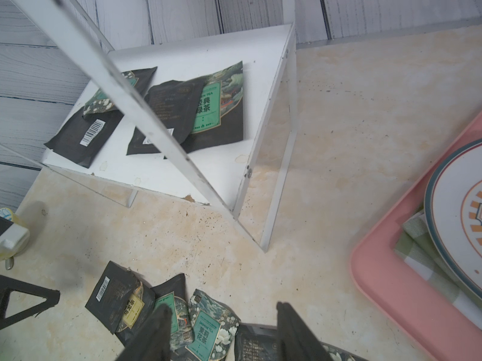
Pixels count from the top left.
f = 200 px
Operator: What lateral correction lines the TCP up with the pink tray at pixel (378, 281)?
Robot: 6.8 inches to the right, roughly.
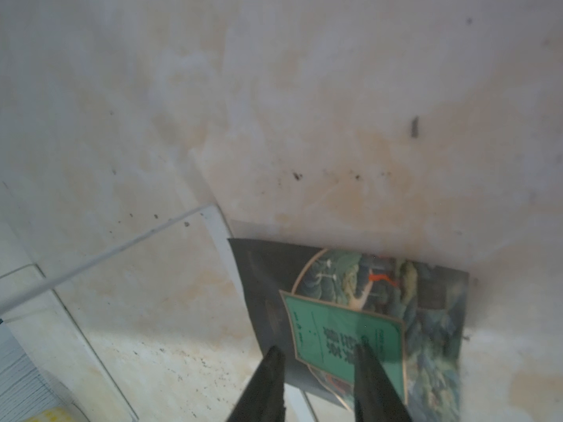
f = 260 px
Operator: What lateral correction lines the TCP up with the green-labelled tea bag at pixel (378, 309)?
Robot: 0.8 inches to the right, roughly.
